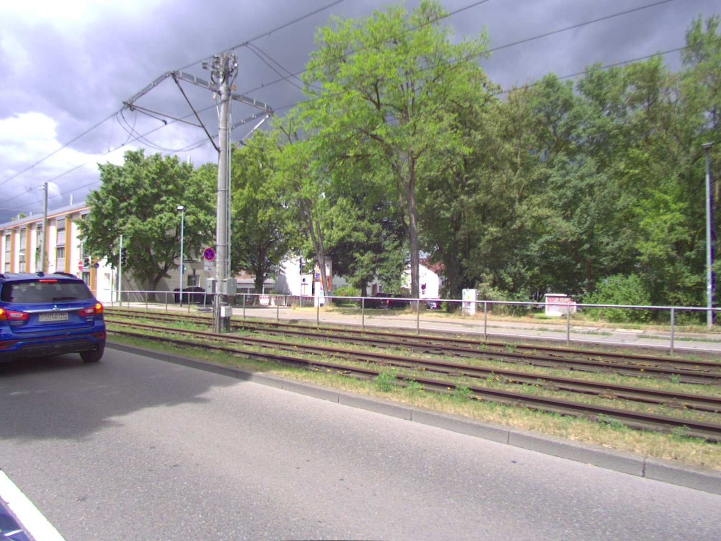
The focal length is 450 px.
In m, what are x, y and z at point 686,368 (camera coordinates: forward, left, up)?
(8.81, -6.07, -1.78)

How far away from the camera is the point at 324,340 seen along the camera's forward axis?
1213 centimetres

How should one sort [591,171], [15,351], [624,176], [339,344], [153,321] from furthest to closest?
[624,176], [591,171], [153,321], [339,344], [15,351]

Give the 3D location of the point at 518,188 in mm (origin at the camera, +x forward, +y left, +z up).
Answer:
(22448, -7658, 3889)

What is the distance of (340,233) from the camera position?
34.4 meters

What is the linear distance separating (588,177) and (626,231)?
13.1 feet

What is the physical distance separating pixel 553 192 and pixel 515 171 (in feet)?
6.67

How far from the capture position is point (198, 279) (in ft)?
141

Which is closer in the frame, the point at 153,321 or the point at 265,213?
the point at 153,321

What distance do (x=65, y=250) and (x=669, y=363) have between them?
161 feet

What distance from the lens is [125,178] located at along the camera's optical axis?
1301 inches

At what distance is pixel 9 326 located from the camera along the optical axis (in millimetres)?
5995

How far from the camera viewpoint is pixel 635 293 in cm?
1915

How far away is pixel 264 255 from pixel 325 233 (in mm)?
14799

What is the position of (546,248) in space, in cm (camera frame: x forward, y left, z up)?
(2299, -921, 107)

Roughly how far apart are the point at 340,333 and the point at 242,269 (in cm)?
3676

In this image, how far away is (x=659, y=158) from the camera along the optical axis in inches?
829

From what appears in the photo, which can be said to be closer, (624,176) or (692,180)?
(692,180)

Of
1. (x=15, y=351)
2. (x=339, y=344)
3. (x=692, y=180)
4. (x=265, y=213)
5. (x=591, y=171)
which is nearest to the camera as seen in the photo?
(x=15, y=351)

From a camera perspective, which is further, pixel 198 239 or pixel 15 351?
pixel 198 239

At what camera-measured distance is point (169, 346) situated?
10.6 metres

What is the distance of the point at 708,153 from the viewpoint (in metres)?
17.7

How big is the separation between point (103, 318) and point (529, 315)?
19.7 metres
